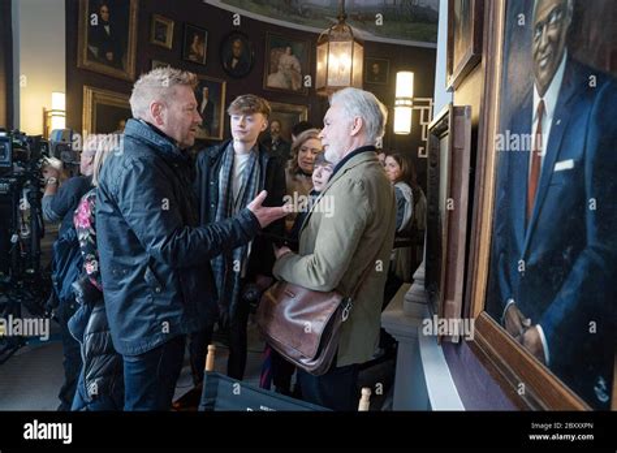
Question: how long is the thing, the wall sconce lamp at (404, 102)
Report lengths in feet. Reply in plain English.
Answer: It's about 1.5 feet long.

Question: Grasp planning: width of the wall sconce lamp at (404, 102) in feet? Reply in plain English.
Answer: Roughly 0.4 feet.

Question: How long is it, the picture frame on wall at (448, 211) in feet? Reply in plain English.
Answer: Roughly 2.8 feet at its longest.

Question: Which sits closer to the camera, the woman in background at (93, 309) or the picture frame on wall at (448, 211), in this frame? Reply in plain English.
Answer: That's the picture frame on wall.

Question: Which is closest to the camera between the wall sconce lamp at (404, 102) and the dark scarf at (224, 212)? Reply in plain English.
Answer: The dark scarf is closer.

